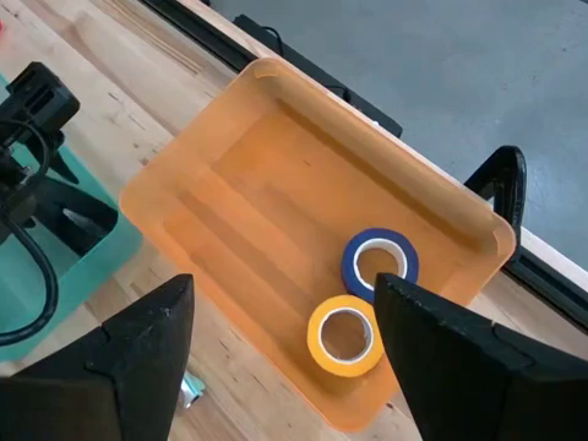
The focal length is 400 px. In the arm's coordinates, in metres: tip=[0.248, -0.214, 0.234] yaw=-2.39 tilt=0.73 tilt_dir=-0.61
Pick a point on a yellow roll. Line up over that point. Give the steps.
Yellow roll: pixel (347, 335)
Going straight down, the gripper lands at: (316, 339)
Gap right in the image: about 0.025 m
Gap up in the image: about 0.006 m
Image right, in the arm's axes = (cos(yaw), sin(yaw)) = (cos(-2.39), sin(-2.39)) = (-0.731, -0.683)
Image up, in the arm's axes = (-sin(yaw), cos(yaw)) = (0.683, -0.731)
Move = gap right * image right + gap up * image up = 0.025 * (-0.731, -0.683) + 0.006 * (0.683, -0.731) = (-0.014, -0.021) m
New position = tip + move = (0.248, -0.214) + (-0.014, -0.021) = (0.234, -0.235) m
Distance to move = sqrt((-0.014)^2 + (-0.021)^2) = 0.025 m
Lined up already (within 0.02 m)? 0.025 >= 0.02, so no
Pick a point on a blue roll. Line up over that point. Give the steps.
Blue roll: pixel (380, 261)
Going straight down, the gripper lands at: (316, 339)
Gap right in the image: about 0.057 m
Gap up in the image: about 0.067 m
Image right, in the arm's axes = (cos(yaw), sin(yaw)) = (cos(-2.39), sin(-2.39)) = (-0.731, -0.683)
Image up, in the arm's axes = (-sin(yaw), cos(yaw)) = (0.683, -0.731)
Move = gap right * image right + gap up * image up = 0.057 * (-0.731, -0.683) + 0.067 * (0.683, -0.731) = (0.004, -0.088) m
New position = tip + move = (0.248, -0.214) + (0.004, -0.088) = (0.252, -0.302) m
Distance to move = sqrt(0.004^2 + (-0.088)^2) = 0.088 m
Lined up already (within 0.02 m)? 0.088 >= 0.02, so no
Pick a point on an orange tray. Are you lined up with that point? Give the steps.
Orange tray: pixel (245, 196)
Going straight down, the gripper lands at: (316, 339)
Gap right in the image: about -0.061 m
Gap up in the image: about 0.134 m
Image right, in the arm's axes = (cos(yaw), sin(yaw)) = (cos(-2.39), sin(-2.39)) = (-0.731, -0.683)
Image up, in the arm's axes = (-sin(yaw), cos(yaw)) = (0.683, -0.731)
Move = gap right * image right + gap up * image up = -0.061 * (-0.731, -0.683) + 0.134 * (0.683, -0.731) = (0.136, -0.056) m
New position = tip + move = (0.248, -0.214) + (0.136, -0.056) = (0.384, -0.270) m
Distance to move = sqrt(0.136^2 + (-0.056)^2) = 0.147 m
Lined up (within 0.02 m)? 0.147 >= 0.02, so no
